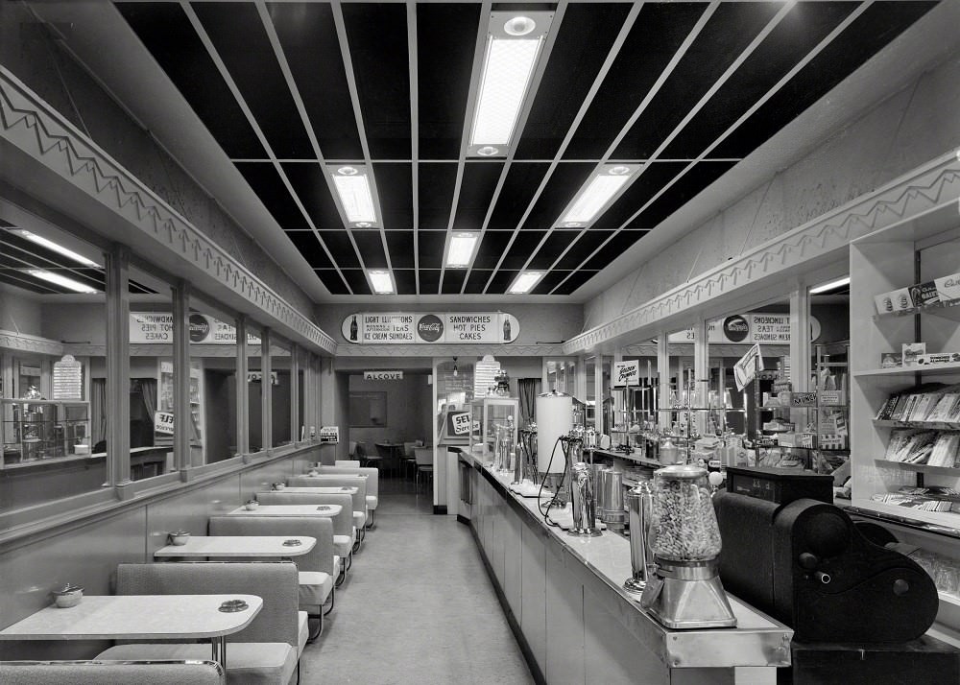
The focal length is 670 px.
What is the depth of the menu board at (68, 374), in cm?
329.1
